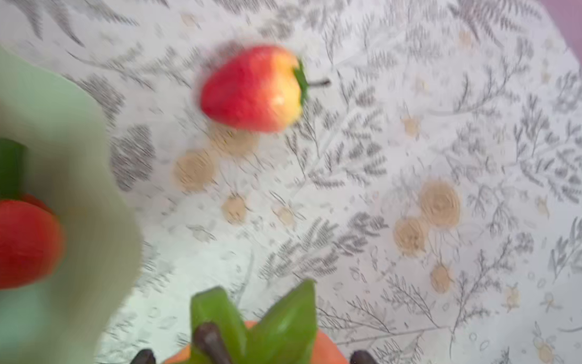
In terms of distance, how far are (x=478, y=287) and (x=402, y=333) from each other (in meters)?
0.079

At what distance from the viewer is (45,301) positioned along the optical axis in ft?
0.590

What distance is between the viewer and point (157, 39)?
25.6 centimetres

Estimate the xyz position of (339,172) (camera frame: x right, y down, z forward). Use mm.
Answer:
(37, -7, 283)

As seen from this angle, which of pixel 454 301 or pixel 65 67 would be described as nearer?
pixel 65 67

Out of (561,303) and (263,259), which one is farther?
(561,303)

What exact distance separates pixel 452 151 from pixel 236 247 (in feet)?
0.671

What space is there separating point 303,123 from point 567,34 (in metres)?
0.353

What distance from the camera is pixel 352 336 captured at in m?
0.262

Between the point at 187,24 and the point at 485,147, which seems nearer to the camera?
the point at 187,24

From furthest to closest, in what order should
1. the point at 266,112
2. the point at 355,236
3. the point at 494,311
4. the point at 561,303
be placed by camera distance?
the point at 561,303 → the point at 494,311 → the point at 355,236 → the point at 266,112

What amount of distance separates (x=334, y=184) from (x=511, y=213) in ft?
0.551

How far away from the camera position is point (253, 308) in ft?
0.799

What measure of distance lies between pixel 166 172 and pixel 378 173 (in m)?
0.167

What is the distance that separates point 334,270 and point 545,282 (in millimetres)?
195

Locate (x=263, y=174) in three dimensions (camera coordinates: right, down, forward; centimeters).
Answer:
(-2.2, -0.5, 26.3)

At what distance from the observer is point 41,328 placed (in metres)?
0.179

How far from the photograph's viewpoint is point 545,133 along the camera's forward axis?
0.362 m

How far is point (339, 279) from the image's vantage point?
267 mm

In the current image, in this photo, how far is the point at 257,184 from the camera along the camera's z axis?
0.261m

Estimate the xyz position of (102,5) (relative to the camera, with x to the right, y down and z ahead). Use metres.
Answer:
(-0.143, -0.124, 0.247)

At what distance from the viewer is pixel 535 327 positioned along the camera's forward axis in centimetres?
31.5

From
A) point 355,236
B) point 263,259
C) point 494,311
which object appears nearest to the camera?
point 263,259
